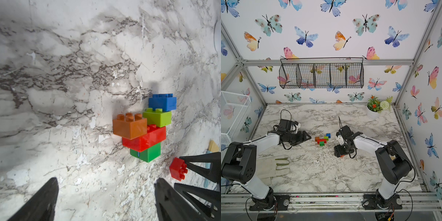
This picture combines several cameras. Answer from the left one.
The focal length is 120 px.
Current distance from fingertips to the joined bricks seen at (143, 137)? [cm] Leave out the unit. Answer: 8.0
